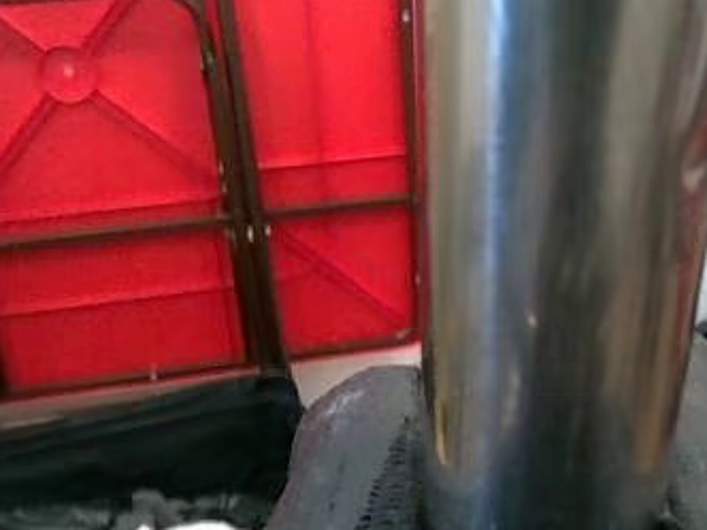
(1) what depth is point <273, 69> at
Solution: The depth is 112.4 centimetres.
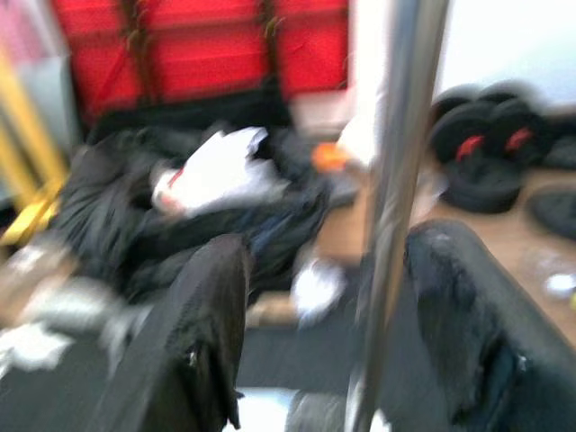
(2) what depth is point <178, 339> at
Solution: The depth is 6.2 centimetres.
